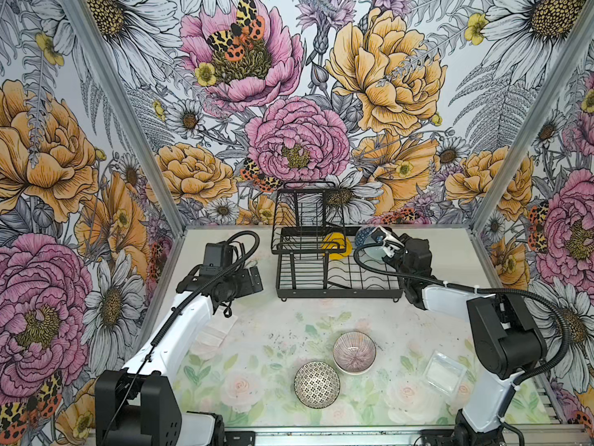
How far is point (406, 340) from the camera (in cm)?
94.3
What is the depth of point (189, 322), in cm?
52.4
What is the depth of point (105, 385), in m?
0.415
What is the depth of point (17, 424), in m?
0.592
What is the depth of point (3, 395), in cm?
56.8
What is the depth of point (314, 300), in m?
1.029
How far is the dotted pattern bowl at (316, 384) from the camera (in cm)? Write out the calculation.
Actual span ≈ 11.7 cm
Edges: (300, 401), (333, 368)
Span in the image = √((333 - 300)² + (401 - 368)²) = 47 px
Focal length ≈ 310 px
Depth = focal length × actual span / span in the image = 310 × 11.7 / 47 = 77.2 cm
